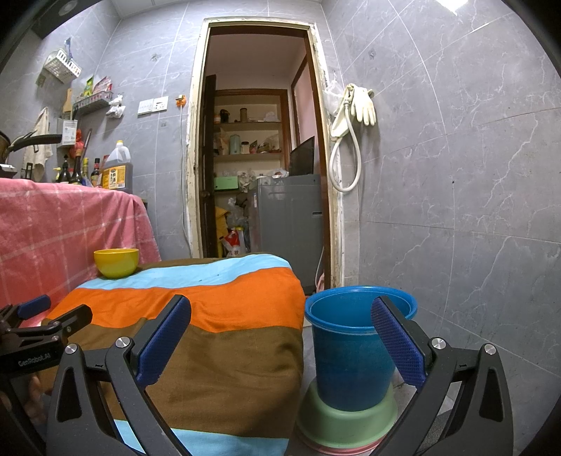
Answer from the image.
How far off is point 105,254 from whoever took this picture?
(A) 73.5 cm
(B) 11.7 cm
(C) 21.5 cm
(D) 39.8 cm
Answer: D
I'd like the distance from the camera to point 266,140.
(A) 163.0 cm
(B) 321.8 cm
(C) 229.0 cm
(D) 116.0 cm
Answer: C
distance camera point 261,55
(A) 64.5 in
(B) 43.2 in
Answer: A
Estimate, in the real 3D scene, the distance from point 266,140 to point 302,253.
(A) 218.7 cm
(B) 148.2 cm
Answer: B
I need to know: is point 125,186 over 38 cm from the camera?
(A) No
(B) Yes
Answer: B
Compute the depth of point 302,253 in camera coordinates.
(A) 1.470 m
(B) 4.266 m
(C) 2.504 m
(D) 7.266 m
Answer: A
